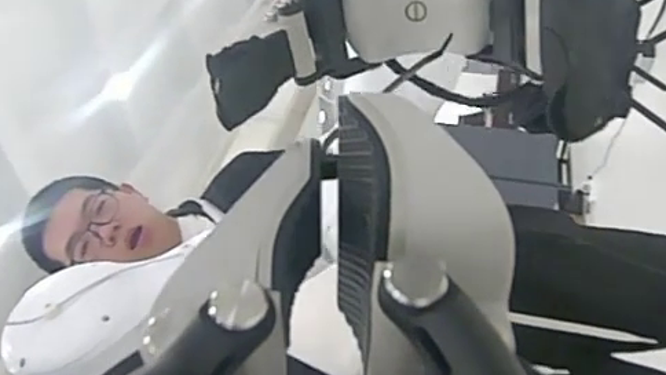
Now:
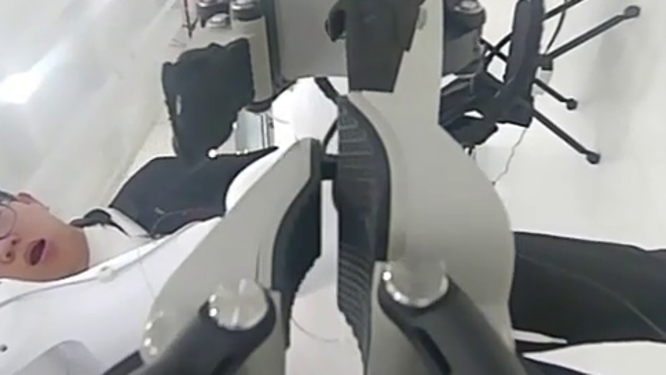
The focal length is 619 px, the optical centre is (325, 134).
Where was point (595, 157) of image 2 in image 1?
out of view
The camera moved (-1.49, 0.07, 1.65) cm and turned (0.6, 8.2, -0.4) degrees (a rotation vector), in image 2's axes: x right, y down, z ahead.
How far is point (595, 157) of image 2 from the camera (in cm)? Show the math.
Same point in image 1: out of view, so can't triangulate
Depth by eye ~ 261.9 cm
